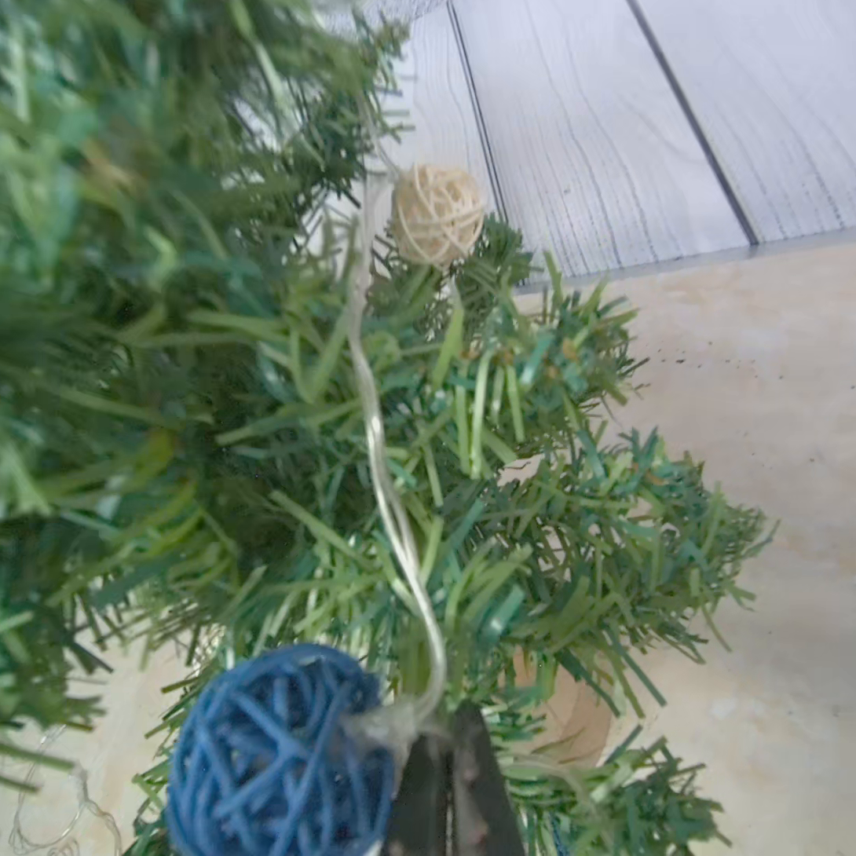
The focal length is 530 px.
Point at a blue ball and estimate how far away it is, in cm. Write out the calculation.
Position in the image: (282, 785)
Edges: (174, 750), (386, 750)
Apparent size = 386 - 174 = 212 px
Actual size ≈ 3.0 cm
Depth = focal length × actual size / apparent size = 530 × 3.0 / 212 = 7.5 cm
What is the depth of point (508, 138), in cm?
49.8
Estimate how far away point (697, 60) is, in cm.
39.0
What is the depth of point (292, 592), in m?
0.114
